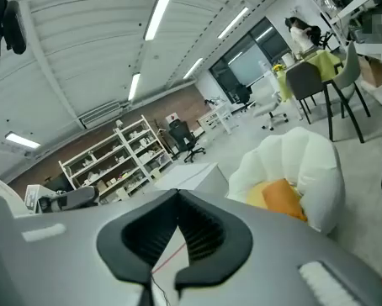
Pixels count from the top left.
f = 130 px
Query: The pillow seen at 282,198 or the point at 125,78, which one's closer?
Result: the pillow seen at 282,198
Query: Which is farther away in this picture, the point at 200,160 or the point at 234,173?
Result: the point at 200,160
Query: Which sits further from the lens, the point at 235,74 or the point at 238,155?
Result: the point at 235,74
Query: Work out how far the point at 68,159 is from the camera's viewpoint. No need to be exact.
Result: approximately 3.0 metres
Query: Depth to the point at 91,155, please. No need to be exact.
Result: approximately 3.0 metres
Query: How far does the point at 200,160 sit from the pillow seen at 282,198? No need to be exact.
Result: approximately 2.5 metres
